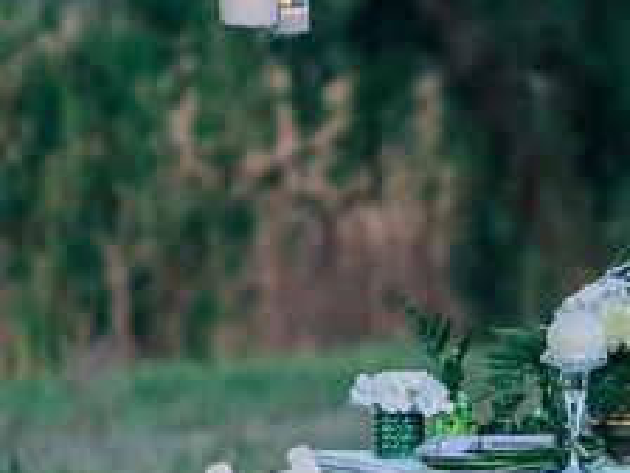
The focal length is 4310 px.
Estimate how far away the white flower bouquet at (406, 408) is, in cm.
862.6
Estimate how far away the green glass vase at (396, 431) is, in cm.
864.4
